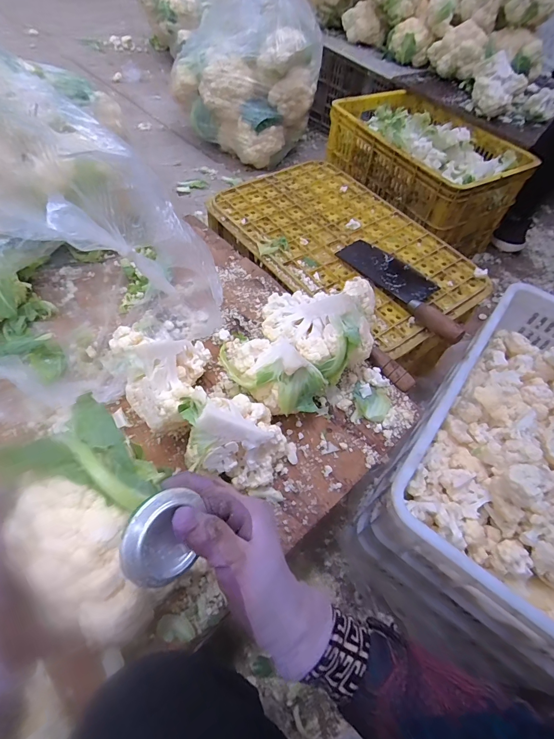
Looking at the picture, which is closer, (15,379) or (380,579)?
(15,379)

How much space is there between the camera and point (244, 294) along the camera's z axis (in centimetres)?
61.9

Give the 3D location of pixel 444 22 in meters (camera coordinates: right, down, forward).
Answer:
(0.612, -1.267, 1.370)

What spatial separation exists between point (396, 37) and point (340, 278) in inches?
54.91

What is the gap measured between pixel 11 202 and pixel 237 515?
0.448 meters

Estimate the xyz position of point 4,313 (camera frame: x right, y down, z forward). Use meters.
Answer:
(-0.373, -0.077, 0.513)

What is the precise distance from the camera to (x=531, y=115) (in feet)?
4.314

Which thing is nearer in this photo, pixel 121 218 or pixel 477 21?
pixel 121 218

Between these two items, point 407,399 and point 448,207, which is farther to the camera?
point 448,207

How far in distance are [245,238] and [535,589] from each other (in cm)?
70.1

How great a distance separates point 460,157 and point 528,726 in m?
1.365

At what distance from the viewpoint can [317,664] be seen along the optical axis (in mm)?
249

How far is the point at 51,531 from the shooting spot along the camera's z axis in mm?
273

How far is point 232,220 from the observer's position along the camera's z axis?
29.52 inches

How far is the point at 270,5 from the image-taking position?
4.247 ft

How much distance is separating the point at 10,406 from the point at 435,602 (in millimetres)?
653

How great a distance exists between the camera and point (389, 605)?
62.3 cm

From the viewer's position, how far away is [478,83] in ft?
4.202

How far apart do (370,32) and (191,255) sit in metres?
1.674

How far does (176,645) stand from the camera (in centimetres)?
35.9

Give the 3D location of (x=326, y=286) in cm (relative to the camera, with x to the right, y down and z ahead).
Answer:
(8.8, -14.8, 66.7)

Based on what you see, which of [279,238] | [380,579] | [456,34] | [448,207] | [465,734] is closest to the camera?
[465,734]

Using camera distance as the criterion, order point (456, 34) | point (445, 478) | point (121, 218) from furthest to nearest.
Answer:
1. point (456, 34)
2. point (445, 478)
3. point (121, 218)
